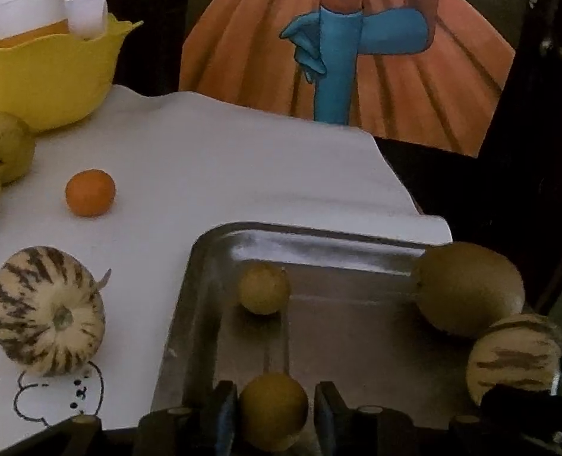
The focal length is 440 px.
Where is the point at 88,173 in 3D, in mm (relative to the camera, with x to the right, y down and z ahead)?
(-125, -38, 268)

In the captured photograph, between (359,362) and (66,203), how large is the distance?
220mm

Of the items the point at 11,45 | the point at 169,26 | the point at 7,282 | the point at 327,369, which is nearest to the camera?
the point at 7,282

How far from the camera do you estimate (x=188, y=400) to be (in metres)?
0.158

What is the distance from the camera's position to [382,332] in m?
0.224

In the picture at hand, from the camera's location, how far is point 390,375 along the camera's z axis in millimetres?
198

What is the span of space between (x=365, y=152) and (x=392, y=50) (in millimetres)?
366

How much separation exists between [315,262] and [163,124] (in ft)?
0.813

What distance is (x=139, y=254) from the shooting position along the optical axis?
0.249 m

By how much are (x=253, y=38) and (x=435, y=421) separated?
667 millimetres

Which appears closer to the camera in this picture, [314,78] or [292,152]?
[292,152]

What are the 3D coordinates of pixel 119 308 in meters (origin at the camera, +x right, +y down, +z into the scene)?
(-0.082, 0.039, 0.209)

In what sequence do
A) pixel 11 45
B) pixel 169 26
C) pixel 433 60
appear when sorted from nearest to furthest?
pixel 11 45
pixel 169 26
pixel 433 60

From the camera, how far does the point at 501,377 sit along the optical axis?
0.530ft

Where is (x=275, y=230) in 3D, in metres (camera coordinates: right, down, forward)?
(-0.003, 0.002, 0.271)

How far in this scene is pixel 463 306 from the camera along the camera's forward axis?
0.205m

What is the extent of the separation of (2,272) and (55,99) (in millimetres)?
259

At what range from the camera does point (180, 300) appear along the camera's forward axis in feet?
0.676

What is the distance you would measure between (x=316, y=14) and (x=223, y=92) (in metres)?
0.212

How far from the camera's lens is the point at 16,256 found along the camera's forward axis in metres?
0.149

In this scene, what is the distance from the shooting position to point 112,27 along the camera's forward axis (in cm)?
42.2

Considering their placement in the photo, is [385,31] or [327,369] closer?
[327,369]

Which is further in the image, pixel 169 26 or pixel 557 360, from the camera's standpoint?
pixel 169 26
